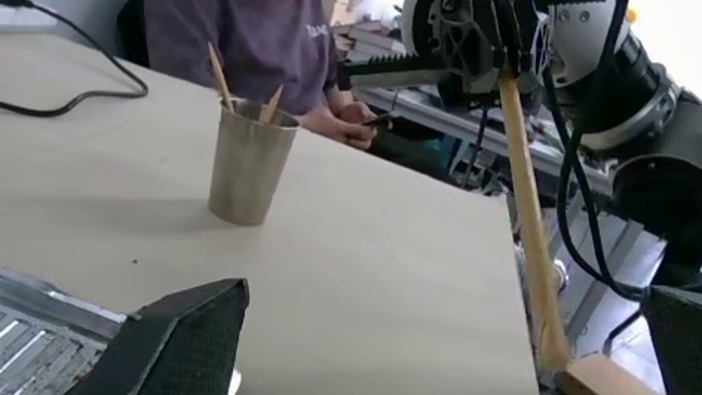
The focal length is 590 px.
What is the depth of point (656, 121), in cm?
34.5
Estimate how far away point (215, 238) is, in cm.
43.2
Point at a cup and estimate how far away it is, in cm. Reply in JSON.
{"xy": [251, 153], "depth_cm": 44.0}
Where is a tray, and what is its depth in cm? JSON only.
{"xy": [14, 342], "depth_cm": 25.8}
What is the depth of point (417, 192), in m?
0.696
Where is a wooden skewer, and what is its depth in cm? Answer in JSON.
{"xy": [529, 211], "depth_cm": 18.2}
